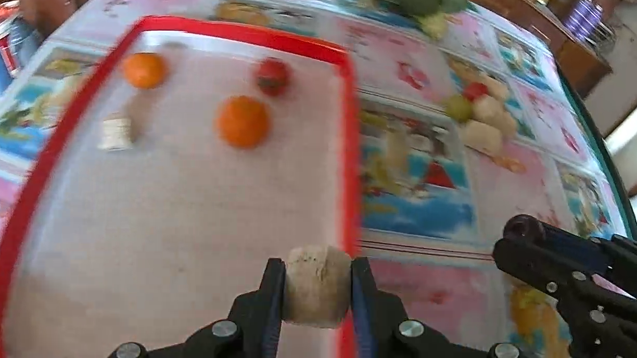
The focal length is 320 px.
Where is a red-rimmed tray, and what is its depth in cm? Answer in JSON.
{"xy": [75, 187], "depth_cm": 16.7}
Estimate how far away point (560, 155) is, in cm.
33.1
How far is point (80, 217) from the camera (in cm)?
15.9
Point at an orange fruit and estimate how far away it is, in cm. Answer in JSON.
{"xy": [243, 124], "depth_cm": 19.6}
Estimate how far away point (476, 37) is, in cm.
43.8
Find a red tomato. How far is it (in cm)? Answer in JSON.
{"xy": [272, 72], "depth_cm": 22.7}
